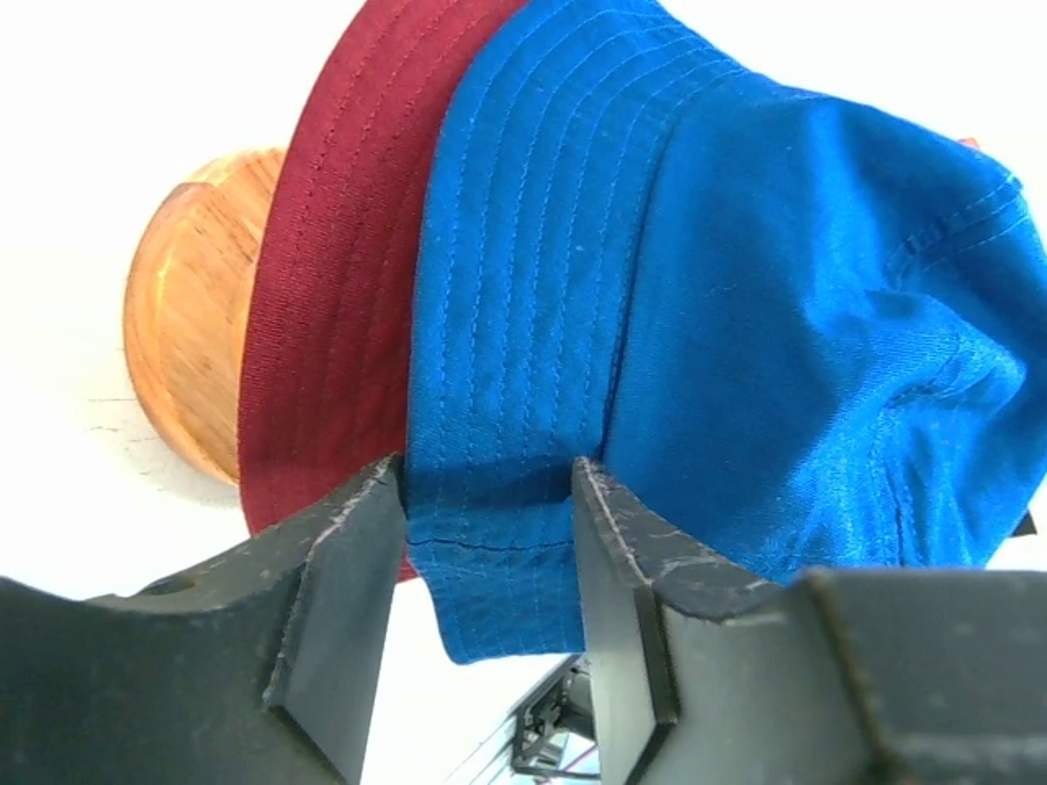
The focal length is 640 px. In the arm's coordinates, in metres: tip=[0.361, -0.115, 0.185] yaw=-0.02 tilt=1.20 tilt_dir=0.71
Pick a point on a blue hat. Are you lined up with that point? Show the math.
Blue hat: at (728, 285)
Spot straight below the gripper: (488, 470)
Gap right in the picture ~ 0.032 m
Gap up in the picture ~ 0.042 m
Picture right, in the arm's axes = (cos(yaw), sin(yaw)) = (cos(-0.02), sin(-0.02)) = (1.000, -0.020)
Picture up, in the arm's axes = (-sin(yaw), cos(yaw)) = (0.020, 1.000)
Move = gap right * picture right + gap up * picture up = 0.032 * (1.000, -0.020) + 0.042 * (0.020, 1.000) = (0.033, 0.041) m
Goal = tip + move = (0.361, -0.115) + (0.033, 0.041) = (0.394, -0.074) m
Distance to move = sqrt(0.033**2 + 0.041**2) = 0.053 m
Lined up (within 0.02 m)? 0.053 >= 0.02, so no
